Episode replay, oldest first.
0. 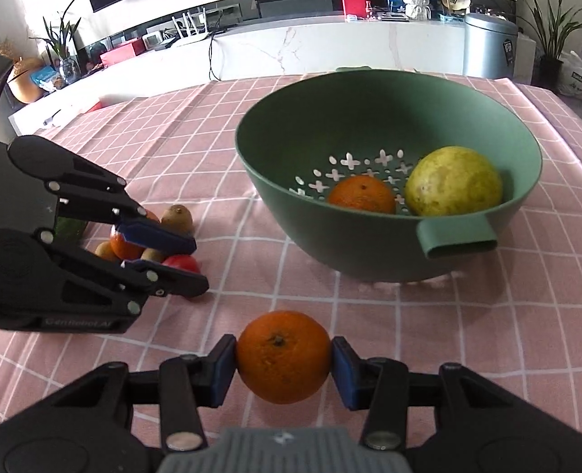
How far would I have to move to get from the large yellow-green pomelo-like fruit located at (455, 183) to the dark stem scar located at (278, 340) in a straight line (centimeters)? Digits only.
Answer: 14.1
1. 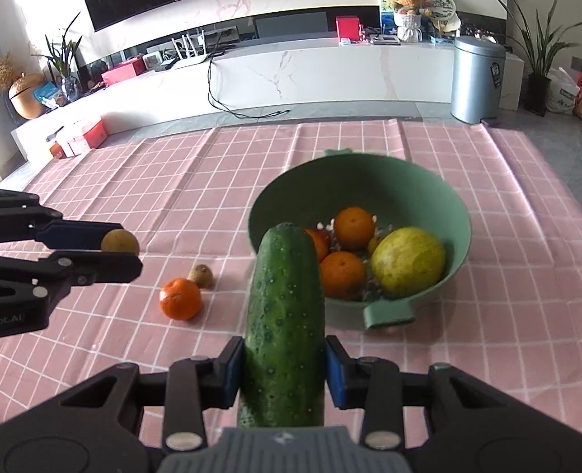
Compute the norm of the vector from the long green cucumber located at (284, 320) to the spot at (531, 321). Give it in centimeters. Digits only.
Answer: 28.3
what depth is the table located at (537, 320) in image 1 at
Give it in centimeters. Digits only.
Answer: 26.4
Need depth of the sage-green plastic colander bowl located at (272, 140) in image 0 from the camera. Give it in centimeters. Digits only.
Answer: 24.9
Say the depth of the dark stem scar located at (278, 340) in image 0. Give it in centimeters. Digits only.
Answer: 12.4
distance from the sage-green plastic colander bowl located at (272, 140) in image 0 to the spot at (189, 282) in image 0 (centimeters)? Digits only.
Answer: 12.1
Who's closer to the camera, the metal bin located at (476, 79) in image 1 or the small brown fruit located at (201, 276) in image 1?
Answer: small brown fruit
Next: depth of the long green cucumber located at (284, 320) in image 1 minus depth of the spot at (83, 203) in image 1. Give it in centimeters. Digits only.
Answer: -41.9
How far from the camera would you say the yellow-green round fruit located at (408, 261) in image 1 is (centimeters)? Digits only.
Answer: 27.4
